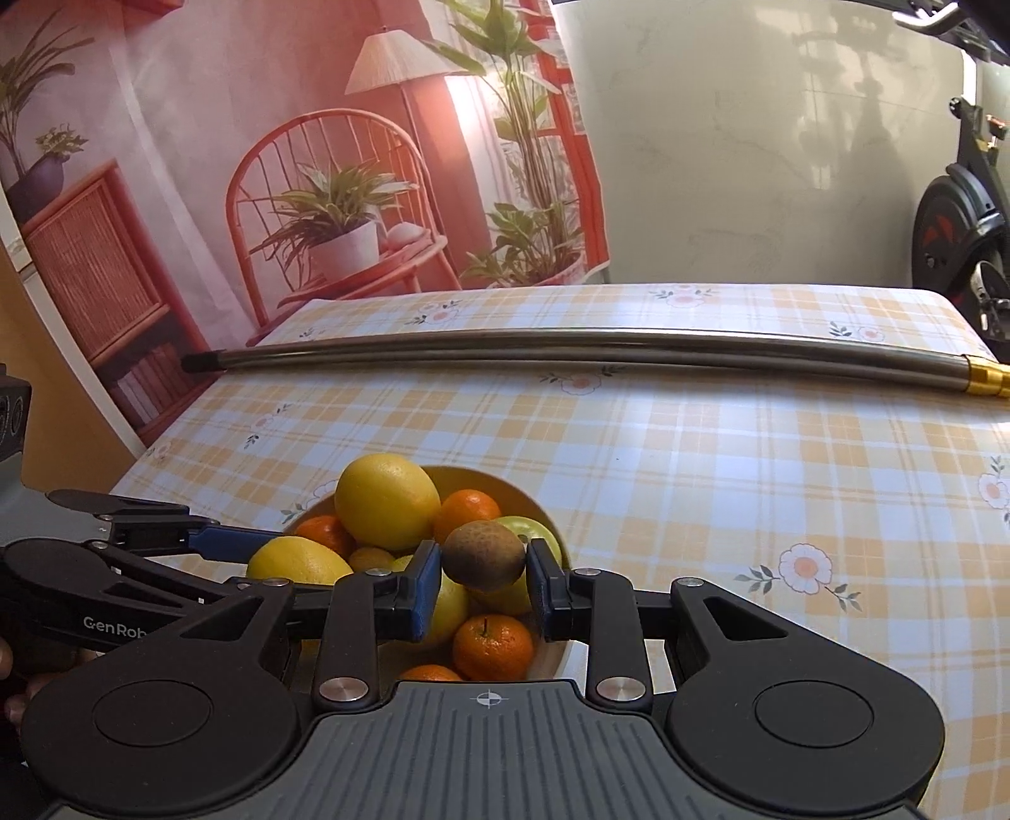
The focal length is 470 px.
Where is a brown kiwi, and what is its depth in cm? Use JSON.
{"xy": [481, 553], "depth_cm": 13.3}
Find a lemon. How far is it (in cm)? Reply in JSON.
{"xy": [387, 502], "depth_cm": 24.6}
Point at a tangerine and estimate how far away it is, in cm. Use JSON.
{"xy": [492, 647], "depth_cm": 18.4}
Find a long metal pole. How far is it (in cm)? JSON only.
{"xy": [622, 345], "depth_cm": 34.6}
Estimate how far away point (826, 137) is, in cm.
82.2
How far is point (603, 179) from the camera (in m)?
1.13
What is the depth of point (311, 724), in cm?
5.0
